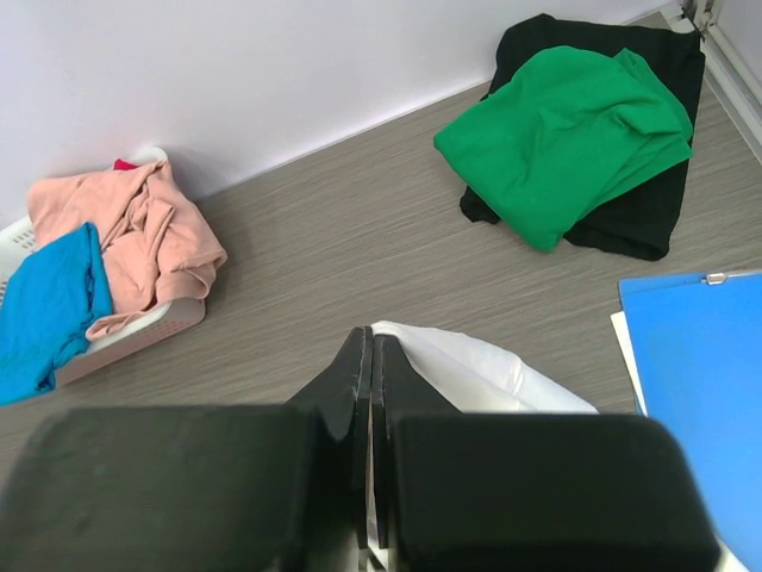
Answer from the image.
The green t-shirt near x=584, y=125 is approximately 8.2 in in width.
The estimated depth of the green t-shirt near x=584, y=125 from the camera is 17.5 in.
The range from the camera to the cloth near x=162, y=253 is 20.6 in.
